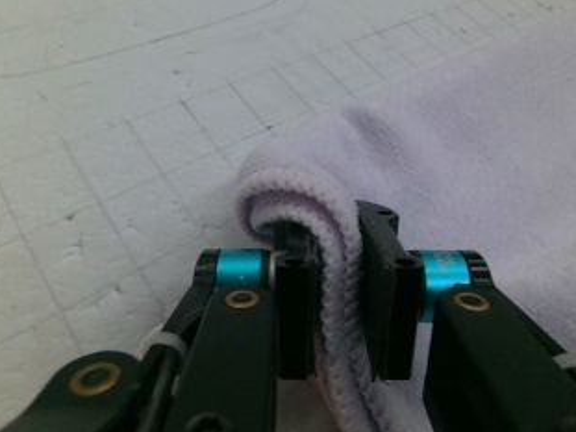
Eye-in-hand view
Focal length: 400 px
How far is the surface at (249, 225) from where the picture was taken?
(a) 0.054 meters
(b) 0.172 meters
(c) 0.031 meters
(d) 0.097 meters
d
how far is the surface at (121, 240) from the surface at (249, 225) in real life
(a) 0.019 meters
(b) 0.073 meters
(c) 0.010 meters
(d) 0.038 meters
d
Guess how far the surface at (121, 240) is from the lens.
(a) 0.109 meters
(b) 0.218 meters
a
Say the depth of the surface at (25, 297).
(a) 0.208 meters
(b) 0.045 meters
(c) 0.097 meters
c
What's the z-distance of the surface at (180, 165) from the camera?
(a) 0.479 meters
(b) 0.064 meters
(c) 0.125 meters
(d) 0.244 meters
c
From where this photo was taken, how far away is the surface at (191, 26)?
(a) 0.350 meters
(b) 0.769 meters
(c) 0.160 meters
c
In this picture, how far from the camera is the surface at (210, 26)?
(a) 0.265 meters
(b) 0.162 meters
b
